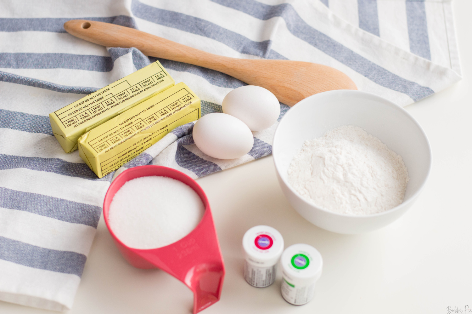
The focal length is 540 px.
the white ceramic bowl z-depth: 50.2 cm.
range to the wooden spoon: 58.7 cm.
the yellow butter wrapper near (107, 103) vs the green cap food coloring bottle near (300, 273) closest: The green cap food coloring bottle.
measured depth of the red plastic measuring cup: 41.6 cm.
distance between the white ceramic bowl near (375, 125) and the point at (355, 64): 14.4 cm.
camera distance difference the point at (26, 58) vs the point at (291, 120): 11.5 cm.
